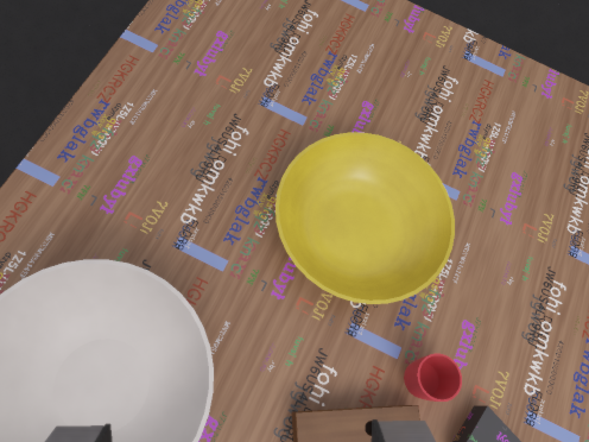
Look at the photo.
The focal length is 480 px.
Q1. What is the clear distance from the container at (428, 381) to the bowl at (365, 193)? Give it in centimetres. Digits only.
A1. 4.5

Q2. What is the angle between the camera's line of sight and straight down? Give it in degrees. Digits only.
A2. 23

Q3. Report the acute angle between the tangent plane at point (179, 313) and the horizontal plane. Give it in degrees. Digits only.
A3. 65

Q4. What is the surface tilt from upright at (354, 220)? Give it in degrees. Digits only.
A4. 90

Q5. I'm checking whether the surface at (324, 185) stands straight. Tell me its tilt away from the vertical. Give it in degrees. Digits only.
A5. 57

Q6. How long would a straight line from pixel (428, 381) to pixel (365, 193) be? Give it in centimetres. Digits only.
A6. 16.9

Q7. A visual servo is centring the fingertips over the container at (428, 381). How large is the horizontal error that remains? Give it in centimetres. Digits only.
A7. 15.8

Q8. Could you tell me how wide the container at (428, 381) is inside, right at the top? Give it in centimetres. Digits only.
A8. 3.2

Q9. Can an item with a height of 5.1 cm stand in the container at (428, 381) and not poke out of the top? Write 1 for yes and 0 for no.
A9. 0

